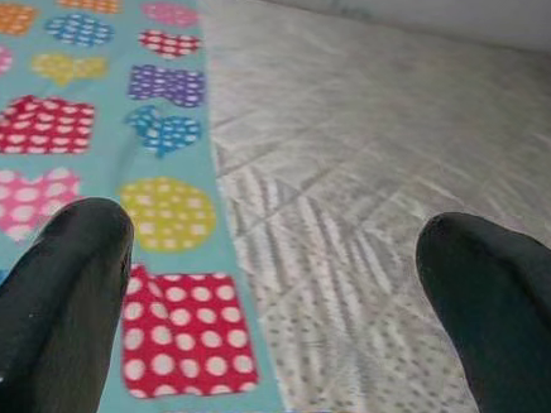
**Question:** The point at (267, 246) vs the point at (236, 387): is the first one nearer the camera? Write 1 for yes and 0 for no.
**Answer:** 0

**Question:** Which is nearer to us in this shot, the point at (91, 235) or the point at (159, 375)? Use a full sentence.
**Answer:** The nearer to the camera, of the point at (91, 235) and the point at (159, 375), is the point at (91, 235).

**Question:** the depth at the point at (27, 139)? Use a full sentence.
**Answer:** The depth of the point at (27, 139) is 0.673 metres.

